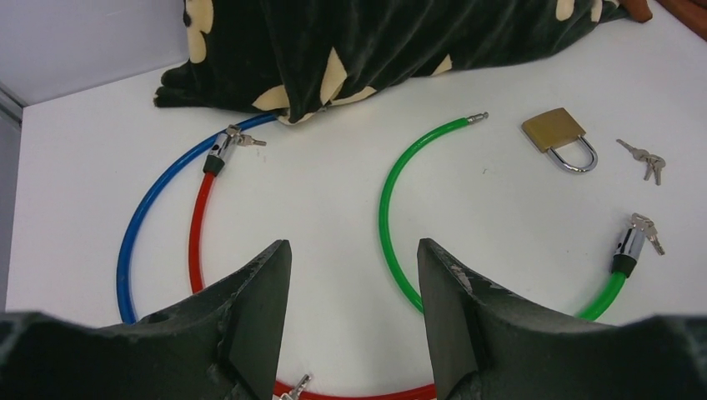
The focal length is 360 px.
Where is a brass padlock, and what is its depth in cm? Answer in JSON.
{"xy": [553, 129], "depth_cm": 48.3}
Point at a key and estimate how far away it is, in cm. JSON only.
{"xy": [639, 153], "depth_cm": 47.2}
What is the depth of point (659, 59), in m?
0.555
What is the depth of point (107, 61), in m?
0.578
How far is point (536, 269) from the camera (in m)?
0.406
